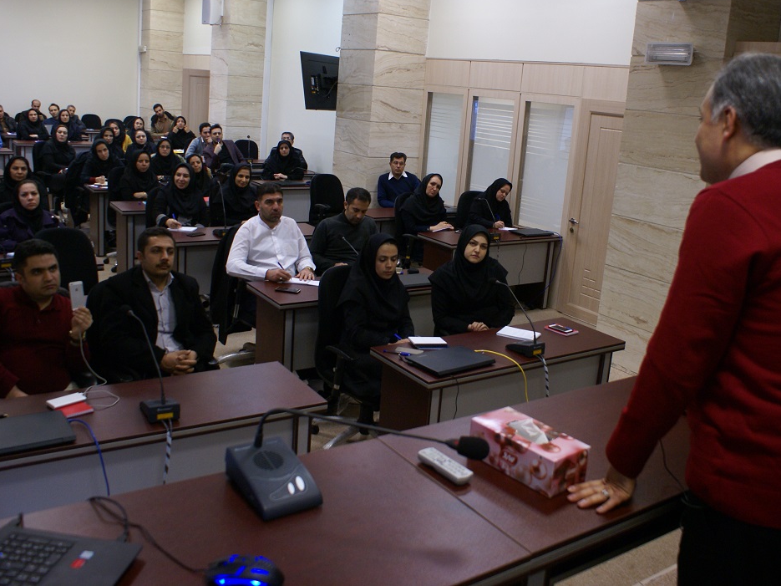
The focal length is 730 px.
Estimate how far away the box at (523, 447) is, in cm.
162.6
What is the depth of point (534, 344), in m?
3.895
